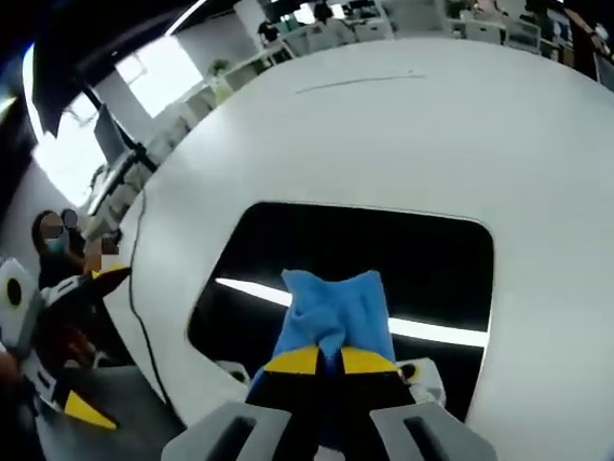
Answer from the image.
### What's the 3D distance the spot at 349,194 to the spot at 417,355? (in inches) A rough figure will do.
~6 inches

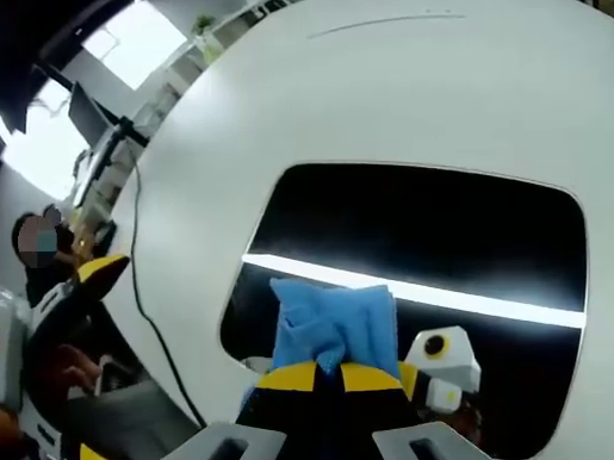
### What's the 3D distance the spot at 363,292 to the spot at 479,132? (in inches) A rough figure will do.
~6 inches

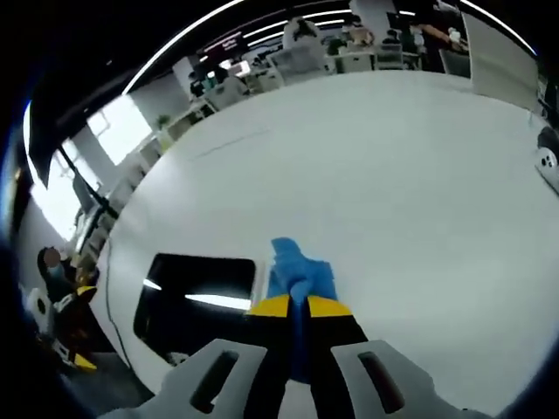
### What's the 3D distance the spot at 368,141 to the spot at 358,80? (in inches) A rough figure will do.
~21 inches

